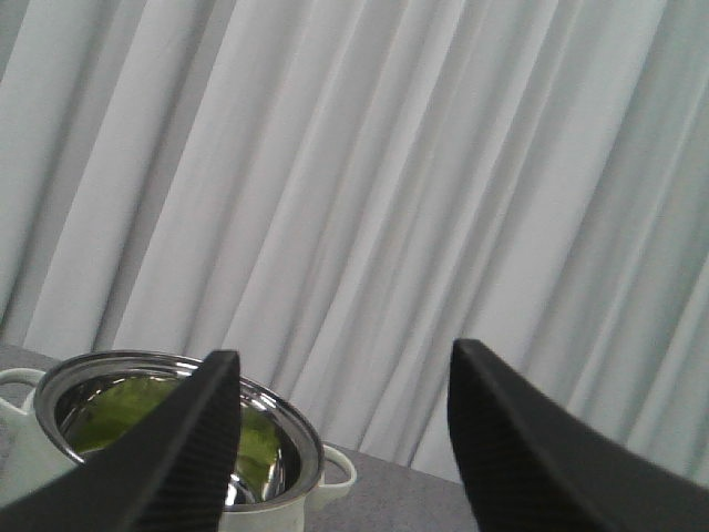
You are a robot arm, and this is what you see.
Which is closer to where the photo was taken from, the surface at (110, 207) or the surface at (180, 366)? the surface at (180, 366)
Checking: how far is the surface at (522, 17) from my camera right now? around 79.5 centimeters
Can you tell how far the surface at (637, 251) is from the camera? around 82.7 centimeters
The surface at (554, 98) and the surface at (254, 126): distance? around 44.1 centimeters
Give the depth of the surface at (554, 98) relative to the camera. around 80.9 centimeters
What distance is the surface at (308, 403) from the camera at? around 81.8 centimeters
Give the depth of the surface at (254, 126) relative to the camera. around 78.7 centimeters
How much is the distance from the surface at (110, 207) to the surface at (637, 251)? around 76.9 centimeters
